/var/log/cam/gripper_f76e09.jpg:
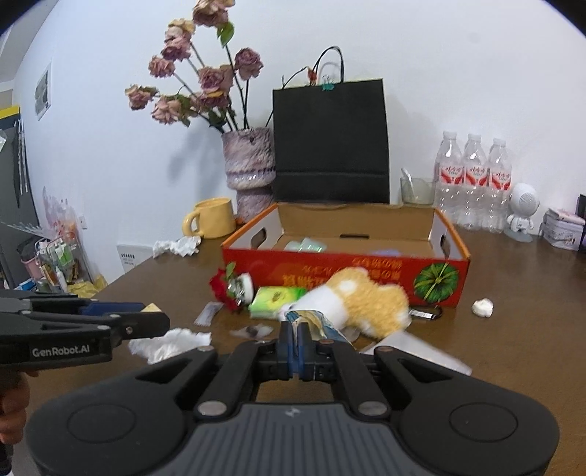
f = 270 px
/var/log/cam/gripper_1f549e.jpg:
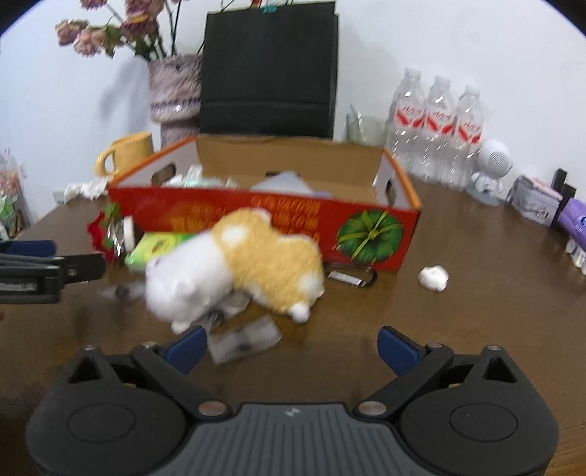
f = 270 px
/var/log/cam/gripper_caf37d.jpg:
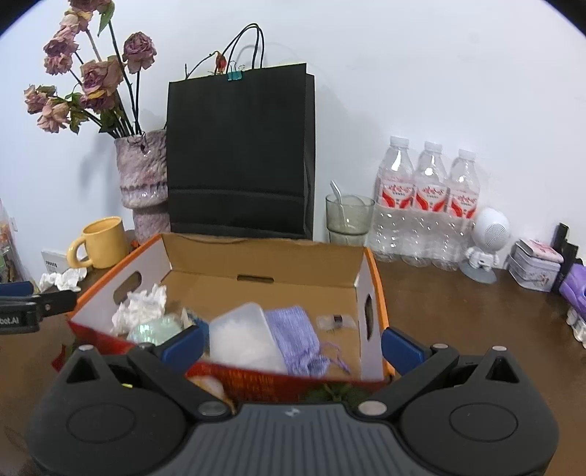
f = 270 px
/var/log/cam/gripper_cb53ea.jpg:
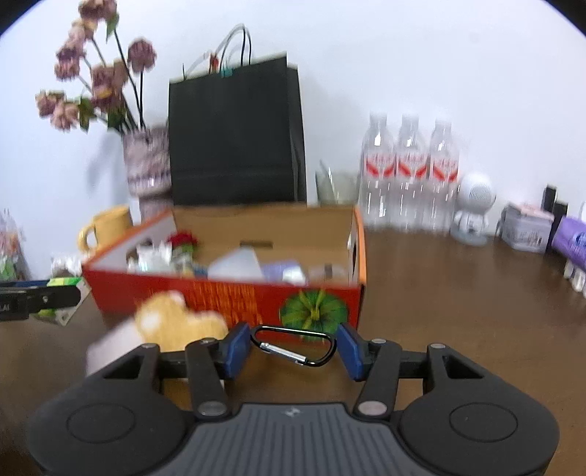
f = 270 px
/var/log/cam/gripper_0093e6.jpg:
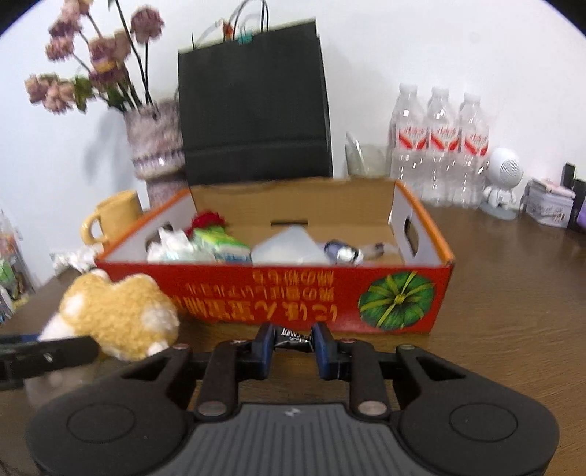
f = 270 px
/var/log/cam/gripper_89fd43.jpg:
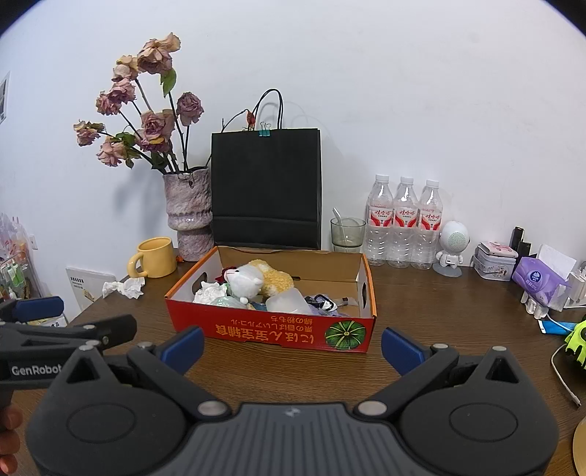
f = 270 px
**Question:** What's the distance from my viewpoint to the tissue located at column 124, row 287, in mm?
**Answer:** 541 mm

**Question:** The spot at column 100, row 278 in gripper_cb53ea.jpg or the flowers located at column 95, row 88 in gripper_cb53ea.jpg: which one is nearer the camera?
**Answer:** the spot at column 100, row 278 in gripper_cb53ea.jpg

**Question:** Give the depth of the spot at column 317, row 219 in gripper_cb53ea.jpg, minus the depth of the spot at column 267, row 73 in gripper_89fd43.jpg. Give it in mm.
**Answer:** -141 mm

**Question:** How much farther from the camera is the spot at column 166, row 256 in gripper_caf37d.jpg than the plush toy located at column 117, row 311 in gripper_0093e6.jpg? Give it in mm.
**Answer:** 285 mm

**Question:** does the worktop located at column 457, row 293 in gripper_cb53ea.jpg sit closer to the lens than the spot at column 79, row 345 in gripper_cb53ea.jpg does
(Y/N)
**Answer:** N

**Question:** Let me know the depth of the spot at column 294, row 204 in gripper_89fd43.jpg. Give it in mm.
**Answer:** 577 mm

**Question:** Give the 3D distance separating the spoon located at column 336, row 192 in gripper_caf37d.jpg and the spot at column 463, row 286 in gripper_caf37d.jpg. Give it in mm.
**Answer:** 293 mm

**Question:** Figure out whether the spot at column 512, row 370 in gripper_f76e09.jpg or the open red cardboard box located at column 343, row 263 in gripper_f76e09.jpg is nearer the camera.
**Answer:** the spot at column 512, row 370 in gripper_f76e09.jpg

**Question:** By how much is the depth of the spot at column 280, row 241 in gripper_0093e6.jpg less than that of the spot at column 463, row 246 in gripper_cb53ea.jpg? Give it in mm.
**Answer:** 170 mm

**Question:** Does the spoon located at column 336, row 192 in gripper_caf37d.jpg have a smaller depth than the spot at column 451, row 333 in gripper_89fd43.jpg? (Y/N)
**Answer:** N

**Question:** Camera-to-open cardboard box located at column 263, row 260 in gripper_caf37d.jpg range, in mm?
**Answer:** 406 mm

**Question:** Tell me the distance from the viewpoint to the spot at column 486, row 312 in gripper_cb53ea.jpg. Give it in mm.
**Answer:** 263 mm

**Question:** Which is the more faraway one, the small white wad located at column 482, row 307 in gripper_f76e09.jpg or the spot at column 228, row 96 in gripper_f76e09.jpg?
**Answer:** the spot at column 228, row 96 in gripper_f76e09.jpg

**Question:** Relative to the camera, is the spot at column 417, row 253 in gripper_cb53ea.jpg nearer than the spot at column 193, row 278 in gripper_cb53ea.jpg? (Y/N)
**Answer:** N

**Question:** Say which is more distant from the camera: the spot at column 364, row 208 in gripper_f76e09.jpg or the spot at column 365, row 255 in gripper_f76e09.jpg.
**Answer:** the spot at column 364, row 208 in gripper_f76e09.jpg

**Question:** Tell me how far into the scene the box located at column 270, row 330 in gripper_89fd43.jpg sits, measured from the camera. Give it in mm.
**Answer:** 391 mm

